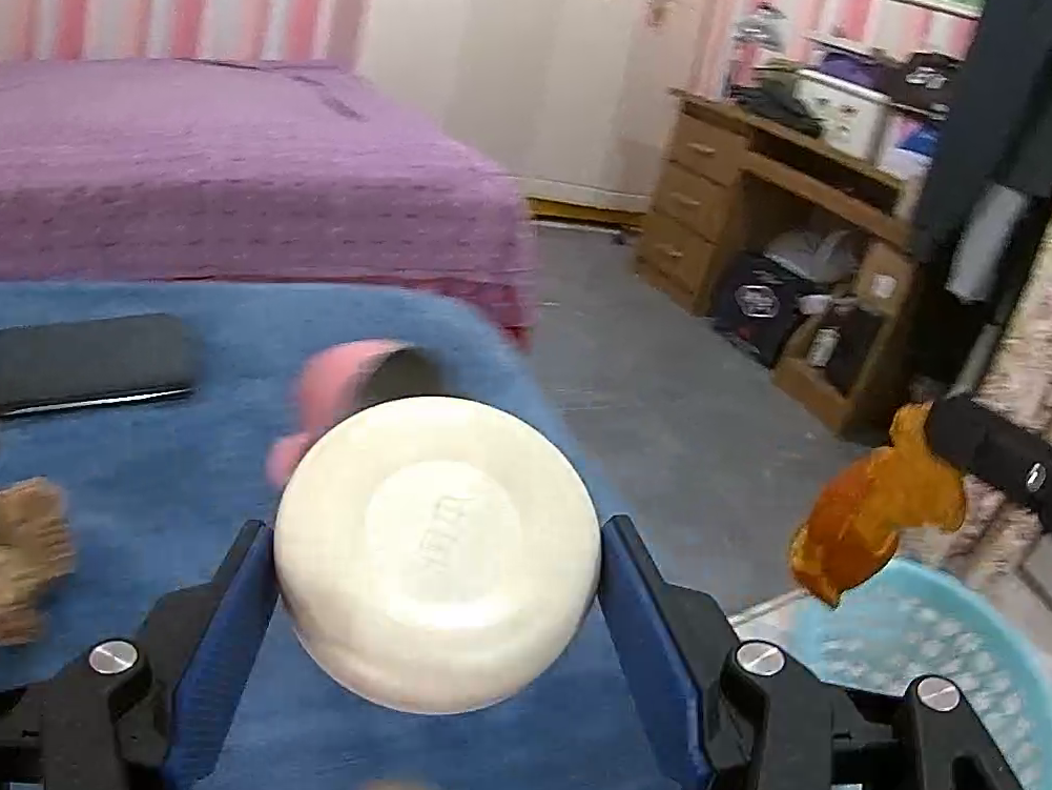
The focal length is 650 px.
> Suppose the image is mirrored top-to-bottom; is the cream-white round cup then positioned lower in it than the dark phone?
No
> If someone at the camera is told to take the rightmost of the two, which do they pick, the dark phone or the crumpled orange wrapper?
The crumpled orange wrapper
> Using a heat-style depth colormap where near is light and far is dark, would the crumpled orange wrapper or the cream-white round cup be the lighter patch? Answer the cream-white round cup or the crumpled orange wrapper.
The cream-white round cup
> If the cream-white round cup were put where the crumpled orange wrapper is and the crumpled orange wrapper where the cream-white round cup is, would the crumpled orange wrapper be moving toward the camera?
Yes
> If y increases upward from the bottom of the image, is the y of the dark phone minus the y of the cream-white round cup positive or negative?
Positive
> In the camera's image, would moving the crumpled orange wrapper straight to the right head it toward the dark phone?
No
